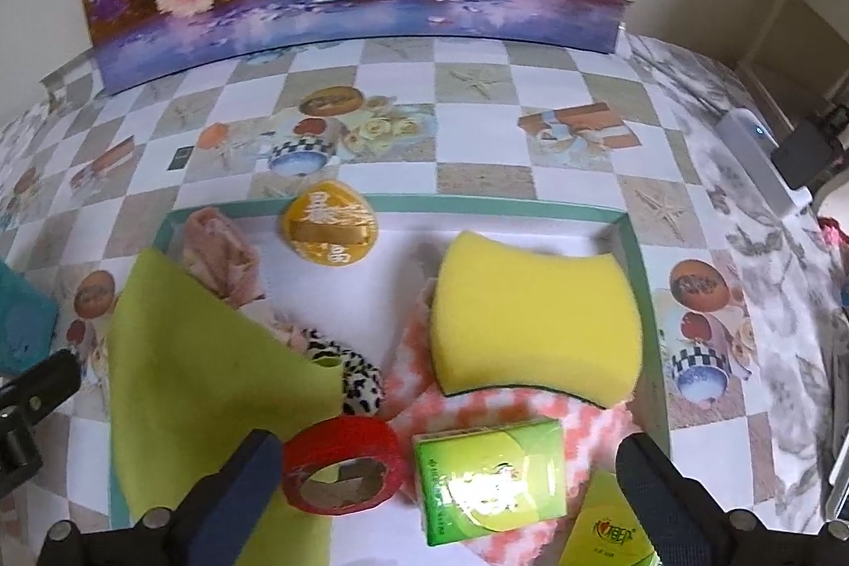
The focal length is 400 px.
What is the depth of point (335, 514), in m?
0.16
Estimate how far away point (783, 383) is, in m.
0.21
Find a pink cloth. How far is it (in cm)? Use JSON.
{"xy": [220, 253], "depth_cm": 15.7}
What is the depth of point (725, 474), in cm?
19.0
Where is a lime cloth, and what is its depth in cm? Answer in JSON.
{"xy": [204, 377], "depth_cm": 14.1}
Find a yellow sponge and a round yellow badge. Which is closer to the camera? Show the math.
Yellow sponge: at (529, 322), depth ≈ 16.7 cm
Round yellow badge: at (328, 229), depth ≈ 20.2 cm
Compare the depths: 16.7 < 20.2
Answer: yellow sponge
